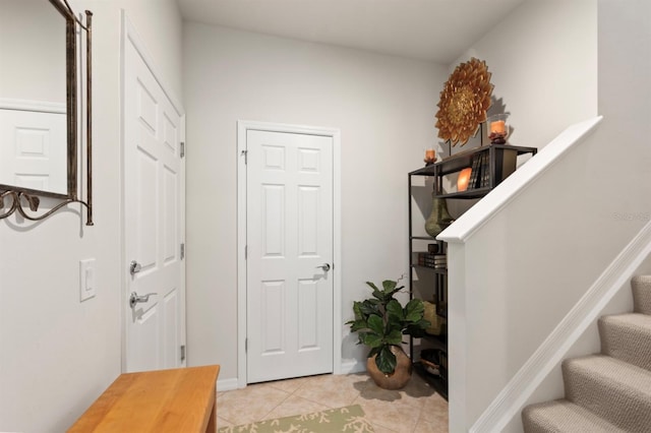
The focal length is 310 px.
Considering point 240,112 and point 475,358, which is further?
point 240,112

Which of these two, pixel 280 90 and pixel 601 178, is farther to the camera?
pixel 280 90

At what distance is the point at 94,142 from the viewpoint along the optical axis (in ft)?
3.44

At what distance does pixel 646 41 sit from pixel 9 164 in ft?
9.17

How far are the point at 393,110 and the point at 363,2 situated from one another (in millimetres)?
933

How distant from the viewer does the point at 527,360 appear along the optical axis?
1.47 meters

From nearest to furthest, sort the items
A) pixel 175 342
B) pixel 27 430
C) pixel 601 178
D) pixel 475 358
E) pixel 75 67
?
pixel 27 430 → pixel 75 67 → pixel 475 358 → pixel 601 178 → pixel 175 342

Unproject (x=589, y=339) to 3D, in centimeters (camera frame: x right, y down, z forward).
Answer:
(131, 61, 153)

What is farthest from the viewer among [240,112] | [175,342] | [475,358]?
[240,112]

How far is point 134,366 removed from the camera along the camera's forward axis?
1.38 metres

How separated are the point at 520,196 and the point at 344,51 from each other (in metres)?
2.03

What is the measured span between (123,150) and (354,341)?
2.26m

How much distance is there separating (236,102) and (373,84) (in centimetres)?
124

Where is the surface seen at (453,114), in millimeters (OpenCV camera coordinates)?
(1038, -831, 2514)

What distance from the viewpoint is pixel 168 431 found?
0.79 metres

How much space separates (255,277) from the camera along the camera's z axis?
98.6 inches

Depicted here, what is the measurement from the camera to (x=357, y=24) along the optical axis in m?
2.44

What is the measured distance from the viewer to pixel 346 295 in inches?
106

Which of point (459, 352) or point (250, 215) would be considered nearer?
point (459, 352)

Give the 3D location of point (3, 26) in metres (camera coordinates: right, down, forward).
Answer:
(-0.67, -0.40, 0.65)

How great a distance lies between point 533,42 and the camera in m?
2.17

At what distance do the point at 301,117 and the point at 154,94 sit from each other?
1.22 metres

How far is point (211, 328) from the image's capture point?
94.3 inches
